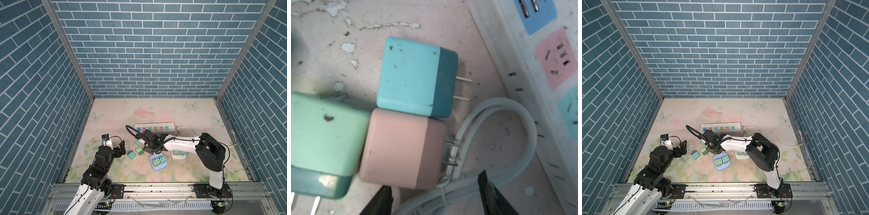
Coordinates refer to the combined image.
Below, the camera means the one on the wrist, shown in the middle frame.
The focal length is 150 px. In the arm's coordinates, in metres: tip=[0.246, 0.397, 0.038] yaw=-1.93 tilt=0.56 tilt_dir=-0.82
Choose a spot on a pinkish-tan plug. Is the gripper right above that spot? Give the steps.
Pinkish-tan plug: pixel (403, 147)
Going straight down, the gripper lands at: (434, 188)
Gap right in the picture ~ -0.020 m
Gap up in the picture ~ 0.026 m
Picture right, in the arm's axes = (cos(yaw), sin(yaw)) = (cos(-1.93), sin(-1.93)) = (-0.352, -0.936)
Picture up, in the arm's axes = (-sin(yaw), cos(yaw)) = (0.936, -0.352)
Move = gap right * picture right + gap up * picture up = -0.020 * (-0.352, -0.936) + 0.026 * (0.936, -0.352) = (0.031, 0.010) m
New position = tip + move = (0.246, 0.397) + (0.031, 0.010) = (0.277, 0.407) m
Distance to move = sqrt(0.031**2 + 0.010**2) = 0.033 m
Lined up (within 0.02 m)? 0.033 >= 0.02, so no
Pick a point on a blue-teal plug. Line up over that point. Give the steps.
Blue-teal plug: pixel (416, 75)
Going straight down, the gripper lands at: (434, 188)
Gap right in the picture ~ -0.013 m
Gap up in the picture ~ 0.066 m
Picture right, in the arm's axes = (cos(yaw), sin(yaw)) = (cos(-1.93), sin(-1.93)) = (-0.352, -0.936)
Picture up, in the arm's axes = (-sin(yaw), cos(yaw)) = (0.936, -0.352)
Move = gap right * picture right + gap up * picture up = -0.013 * (-0.352, -0.936) + 0.066 * (0.936, -0.352) = (0.066, -0.011) m
New position = tip + move = (0.246, 0.397) + (0.066, -0.011) = (0.312, 0.386) m
Distance to move = sqrt(0.066**2 + (-0.011)**2) = 0.067 m
Lined up to begin with (within 0.02 m)? 0.067 >= 0.02, so no
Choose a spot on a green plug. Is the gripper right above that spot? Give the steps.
Green plug: pixel (314, 140)
Going straight down, the gripper lands at: (434, 188)
Gap right in the picture ~ -0.064 m
Gap up in the picture ~ 0.031 m
Picture right, in the arm's axes = (cos(yaw), sin(yaw)) = (cos(-1.93), sin(-1.93)) = (-0.352, -0.936)
Picture up, in the arm's axes = (-sin(yaw), cos(yaw)) = (0.936, -0.352)
Move = gap right * picture right + gap up * picture up = -0.064 * (-0.352, -0.936) + 0.031 * (0.936, -0.352) = (0.052, 0.049) m
New position = tip + move = (0.246, 0.397) + (0.052, 0.049) = (0.298, 0.446) m
Distance to move = sqrt(0.052**2 + 0.049**2) = 0.071 m
Lined up (within 0.02 m)? 0.071 >= 0.02, so no
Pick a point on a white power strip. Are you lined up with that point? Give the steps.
White power strip: pixel (565, 103)
Going straight down, the gripper lands at: (434, 188)
Gap right in the picture ~ 0.101 m
Gap up in the picture ~ 0.052 m
Picture right, in the arm's axes = (cos(yaw), sin(yaw)) = (cos(-1.93), sin(-1.93)) = (-0.352, -0.936)
Picture up, in the arm's axes = (-sin(yaw), cos(yaw)) = (0.936, -0.352)
Move = gap right * picture right + gap up * picture up = 0.101 * (-0.352, -0.936) + 0.052 * (0.936, -0.352) = (0.013, -0.113) m
New position = tip + move = (0.246, 0.397) + (0.013, -0.113) = (0.259, 0.284) m
Distance to move = sqrt(0.013**2 + (-0.113)**2) = 0.114 m
Lined up (within 0.02 m)? 0.114 >= 0.02, so no
